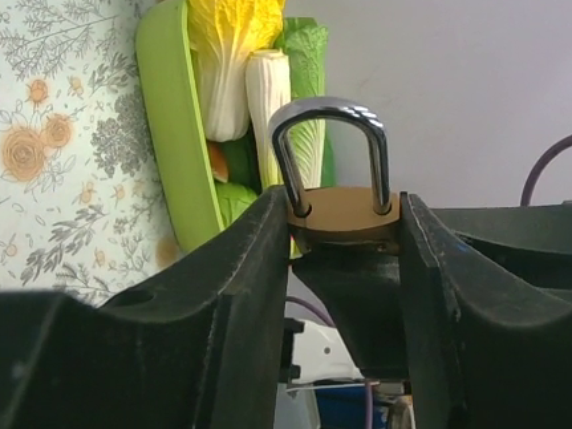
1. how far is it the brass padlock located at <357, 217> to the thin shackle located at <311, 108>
3.2 centimeters
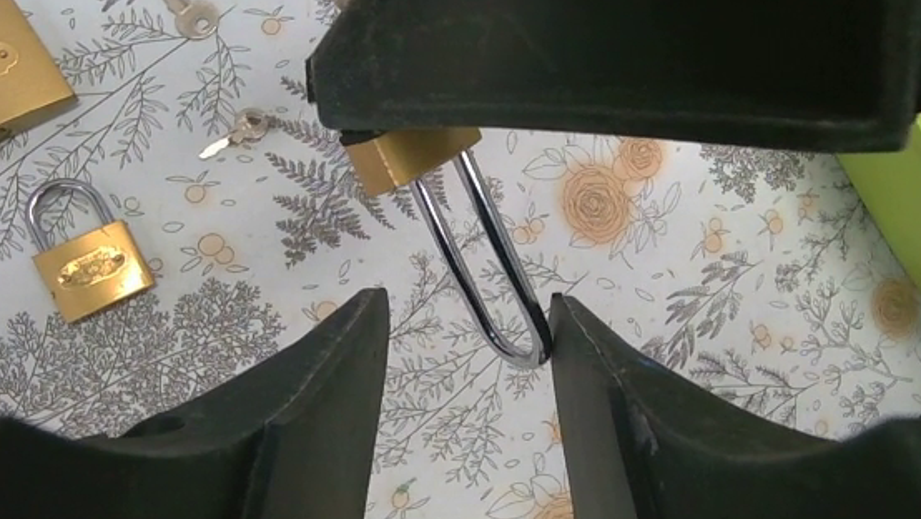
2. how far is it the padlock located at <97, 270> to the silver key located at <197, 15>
12.4 centimeters
